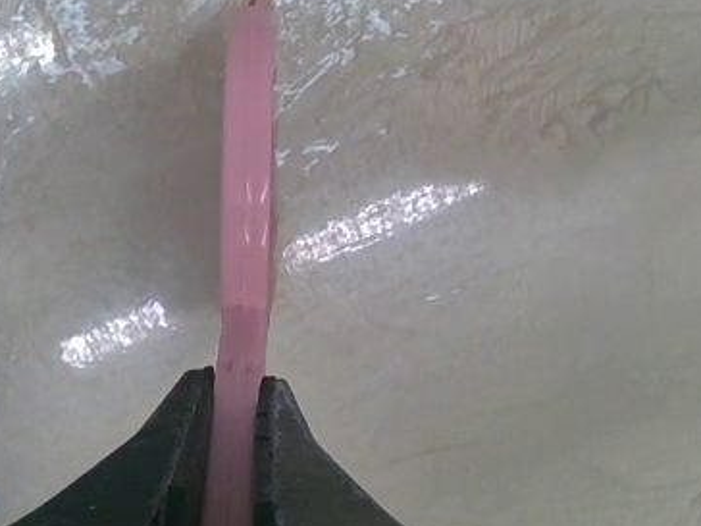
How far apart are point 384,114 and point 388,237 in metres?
0.047

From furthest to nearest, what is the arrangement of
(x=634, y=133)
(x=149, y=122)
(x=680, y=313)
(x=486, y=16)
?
(x=680, y=313) > (x=634, y=133) > (x=486, y=16) > (x=149, y=122)

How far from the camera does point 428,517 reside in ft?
1.088

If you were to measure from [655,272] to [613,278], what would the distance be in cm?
1.9

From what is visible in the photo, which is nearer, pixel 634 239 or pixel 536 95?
pixel 536 95

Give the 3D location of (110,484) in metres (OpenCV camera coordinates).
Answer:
(-0.029, 0.026, 0.087)

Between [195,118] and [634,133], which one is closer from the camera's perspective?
[195,118]

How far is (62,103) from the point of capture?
24.7cm

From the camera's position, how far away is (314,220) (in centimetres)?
28.1

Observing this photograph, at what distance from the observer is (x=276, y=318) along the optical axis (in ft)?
0.945

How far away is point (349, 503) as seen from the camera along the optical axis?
8.6 centimetres

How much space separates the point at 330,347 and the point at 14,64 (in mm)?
154

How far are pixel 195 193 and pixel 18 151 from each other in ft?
0.205

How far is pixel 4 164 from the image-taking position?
0.247 meters

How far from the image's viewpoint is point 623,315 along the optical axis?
327 mm

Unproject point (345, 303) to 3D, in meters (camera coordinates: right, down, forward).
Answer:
(-0.002, 0.016, 0.294)

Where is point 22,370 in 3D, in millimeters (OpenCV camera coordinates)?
(-122, 40, 268)

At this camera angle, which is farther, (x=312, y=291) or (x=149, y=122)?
(x=312, y=291)

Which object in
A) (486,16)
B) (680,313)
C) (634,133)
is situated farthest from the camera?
(680,313)

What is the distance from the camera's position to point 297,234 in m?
0.281

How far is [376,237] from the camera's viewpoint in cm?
29.0

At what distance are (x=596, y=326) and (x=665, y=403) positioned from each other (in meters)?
0.055

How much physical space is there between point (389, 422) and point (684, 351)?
135 millimetres
